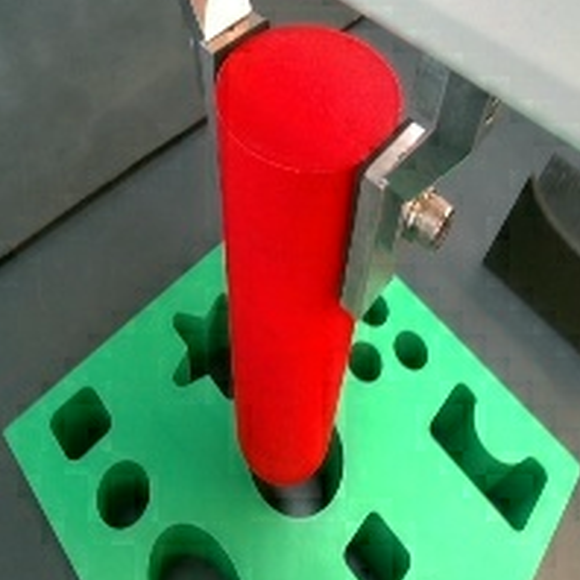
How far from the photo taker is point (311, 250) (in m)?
0.125

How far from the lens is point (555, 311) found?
37.4cm

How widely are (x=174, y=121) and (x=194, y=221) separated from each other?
0.085m

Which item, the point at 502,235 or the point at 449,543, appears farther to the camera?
the point at 502,235

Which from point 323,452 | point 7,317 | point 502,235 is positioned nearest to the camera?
point 323,452

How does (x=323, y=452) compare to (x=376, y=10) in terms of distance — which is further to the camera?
(x=323, y=452)

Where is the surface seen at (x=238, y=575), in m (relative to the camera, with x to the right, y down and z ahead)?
(-0.025, 0.104, 0.218)

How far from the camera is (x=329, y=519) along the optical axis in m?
0.236

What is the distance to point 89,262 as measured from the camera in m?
0.350

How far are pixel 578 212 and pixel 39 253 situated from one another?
456mm

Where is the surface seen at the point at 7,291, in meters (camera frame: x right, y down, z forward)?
(-0.210, 0.001, 0.329)

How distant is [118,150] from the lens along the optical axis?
15.29 inches

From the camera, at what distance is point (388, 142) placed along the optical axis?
0.115 metres

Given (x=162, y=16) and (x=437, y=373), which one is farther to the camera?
(x=162, y=16)

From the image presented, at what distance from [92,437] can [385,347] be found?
18.7cm

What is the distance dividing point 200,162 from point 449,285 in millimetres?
231

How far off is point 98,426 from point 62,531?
0.064m

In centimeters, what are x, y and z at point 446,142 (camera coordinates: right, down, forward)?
(3.6, -2.5, 10.8)

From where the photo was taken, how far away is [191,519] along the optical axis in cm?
22.6

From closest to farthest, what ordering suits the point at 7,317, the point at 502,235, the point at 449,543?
the point at 449,543
the point at 7,317
the point at 502,235

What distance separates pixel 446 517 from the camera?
0.245m

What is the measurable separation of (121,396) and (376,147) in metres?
0.193

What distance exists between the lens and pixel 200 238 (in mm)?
374
